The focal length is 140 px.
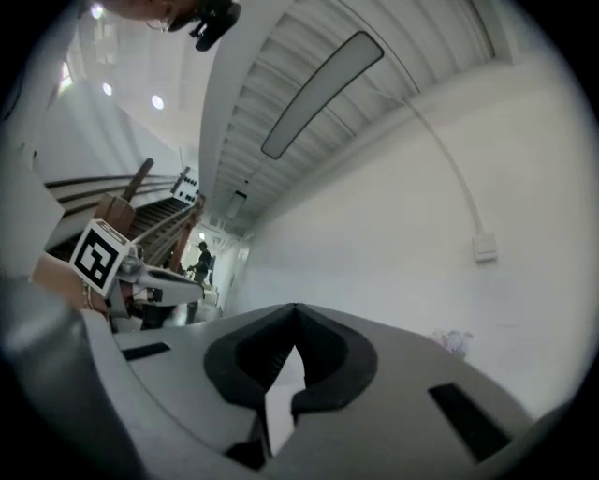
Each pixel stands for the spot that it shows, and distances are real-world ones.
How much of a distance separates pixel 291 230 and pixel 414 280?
120.2 cm

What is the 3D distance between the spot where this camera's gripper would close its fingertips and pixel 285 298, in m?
1.15

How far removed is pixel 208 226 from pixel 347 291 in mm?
4552

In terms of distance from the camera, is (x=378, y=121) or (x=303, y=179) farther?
(x=303, y=179)

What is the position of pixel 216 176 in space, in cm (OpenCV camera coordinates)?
(-138.8, -99.7, 202.1)

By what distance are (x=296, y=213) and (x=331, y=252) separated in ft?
2.55

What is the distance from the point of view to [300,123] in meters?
0.85

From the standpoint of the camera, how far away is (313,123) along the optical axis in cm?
112.3

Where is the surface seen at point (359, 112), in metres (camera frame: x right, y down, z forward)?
(0.512, -1.078, 0.935)

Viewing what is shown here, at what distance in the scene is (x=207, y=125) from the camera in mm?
990

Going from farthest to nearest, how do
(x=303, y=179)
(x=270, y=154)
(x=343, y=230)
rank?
1. (x=303, y=179)
2. (x=270, y=154)
3. (x=343, y=230)

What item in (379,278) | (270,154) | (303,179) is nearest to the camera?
(379,278)

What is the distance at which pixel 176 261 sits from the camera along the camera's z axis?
1837 mm

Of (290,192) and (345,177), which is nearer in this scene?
(345,177)

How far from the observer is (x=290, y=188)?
1.98 m

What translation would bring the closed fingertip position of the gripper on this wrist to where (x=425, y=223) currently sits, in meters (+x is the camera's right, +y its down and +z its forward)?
(0.547, -0.112, 0.386)

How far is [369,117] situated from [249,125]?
1.18 metres

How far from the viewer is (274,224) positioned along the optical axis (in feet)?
6.59

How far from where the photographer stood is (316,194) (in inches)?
52.25

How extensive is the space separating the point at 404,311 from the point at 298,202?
141.8 centimetres

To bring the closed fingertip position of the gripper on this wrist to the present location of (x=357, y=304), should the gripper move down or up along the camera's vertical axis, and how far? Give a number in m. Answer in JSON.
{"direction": "down", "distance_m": 0.279}

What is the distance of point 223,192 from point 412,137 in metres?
2.82

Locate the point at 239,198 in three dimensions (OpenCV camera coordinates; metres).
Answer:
(-0.926, -0.583, 1.976)

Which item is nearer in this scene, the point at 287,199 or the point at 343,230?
the point at 343,230

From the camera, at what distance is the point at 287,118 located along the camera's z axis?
82.7 cm

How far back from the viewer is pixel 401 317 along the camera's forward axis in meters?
0.45

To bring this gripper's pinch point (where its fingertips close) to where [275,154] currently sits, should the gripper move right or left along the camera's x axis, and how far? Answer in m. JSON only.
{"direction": "left", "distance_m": 0.219}
